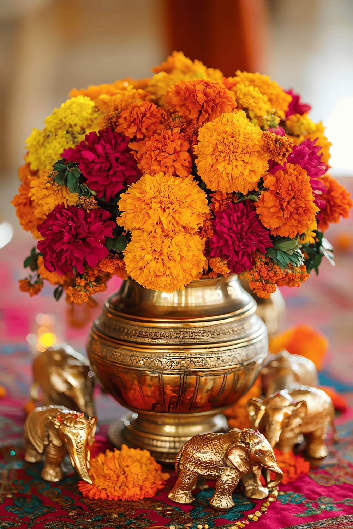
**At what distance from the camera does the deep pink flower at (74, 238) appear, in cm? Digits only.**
72.4

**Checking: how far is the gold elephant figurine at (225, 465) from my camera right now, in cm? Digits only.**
73.2

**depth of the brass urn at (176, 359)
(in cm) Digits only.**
76.1

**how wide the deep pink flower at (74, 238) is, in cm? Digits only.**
6.5

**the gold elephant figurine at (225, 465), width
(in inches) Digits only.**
3.2

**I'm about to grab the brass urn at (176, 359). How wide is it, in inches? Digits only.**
6.4

